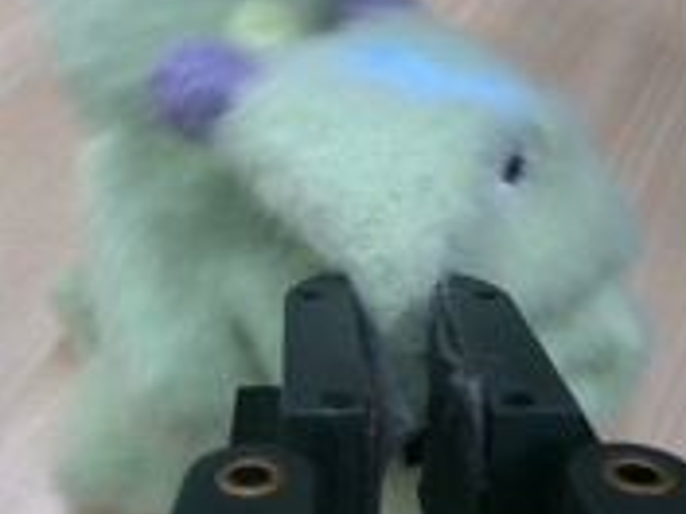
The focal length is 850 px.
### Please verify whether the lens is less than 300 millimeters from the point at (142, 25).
Yes

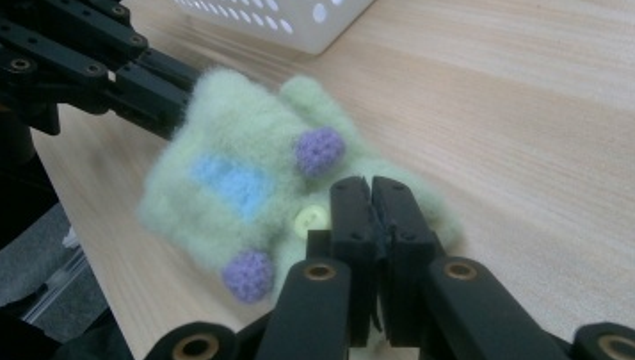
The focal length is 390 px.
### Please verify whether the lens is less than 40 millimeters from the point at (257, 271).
No

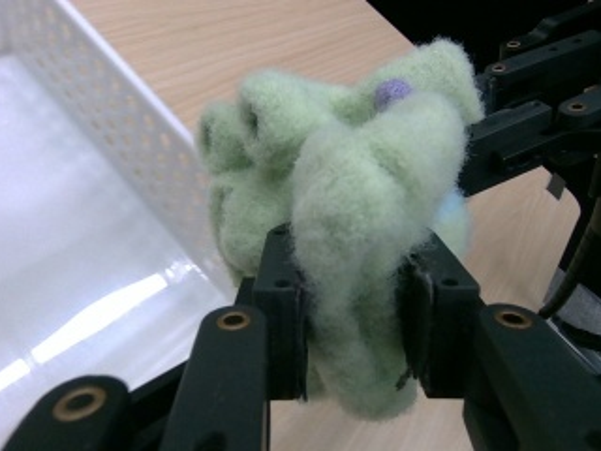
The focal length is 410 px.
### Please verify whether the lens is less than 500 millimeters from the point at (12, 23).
Yes

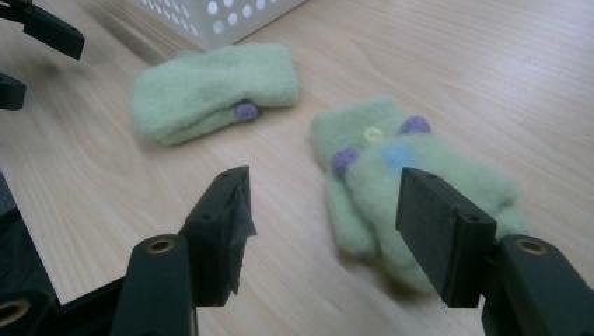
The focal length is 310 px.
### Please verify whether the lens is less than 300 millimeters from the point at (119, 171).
Yes

